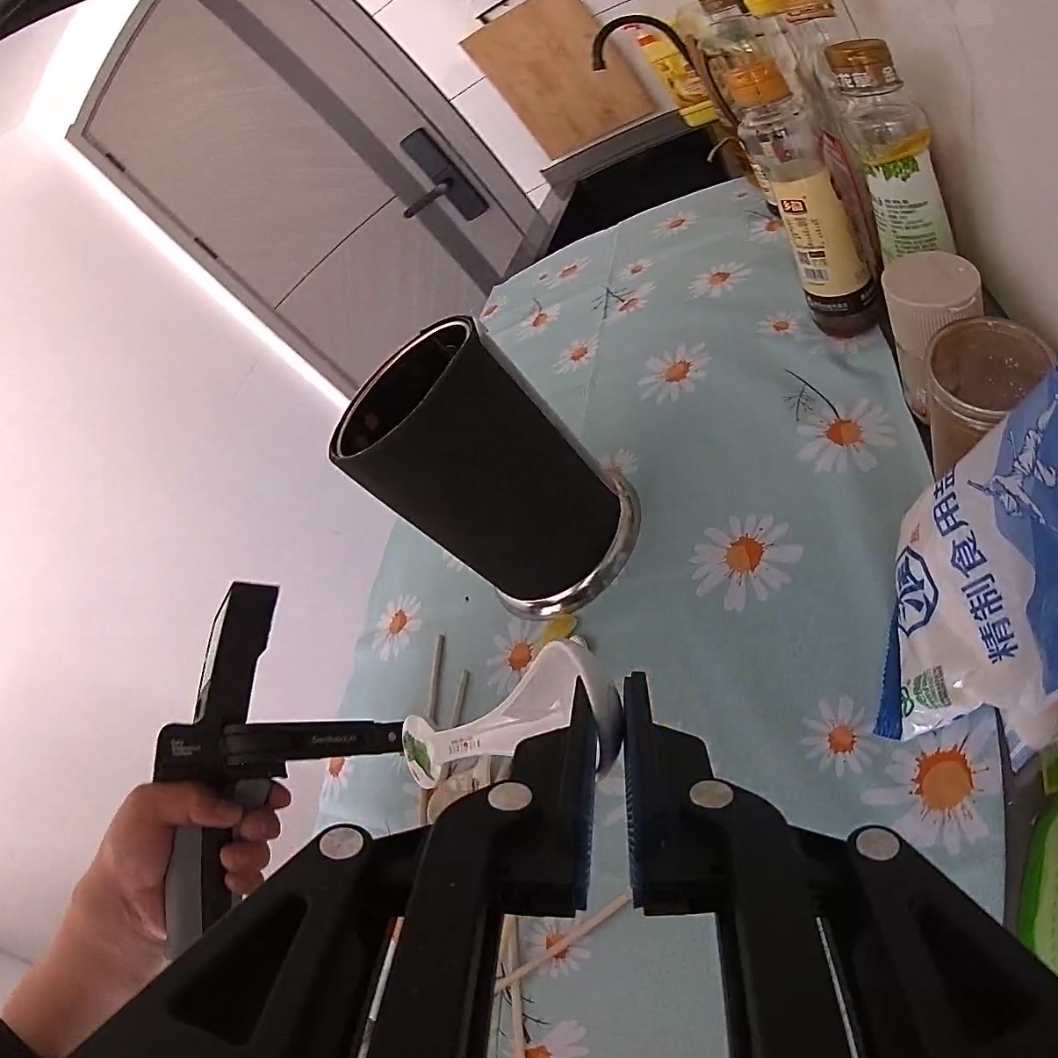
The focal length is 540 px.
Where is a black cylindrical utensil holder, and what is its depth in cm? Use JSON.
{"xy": [447, 434], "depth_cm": 24.0}
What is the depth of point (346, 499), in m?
1.642
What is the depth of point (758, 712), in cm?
24.6
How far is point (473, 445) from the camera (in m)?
0.251
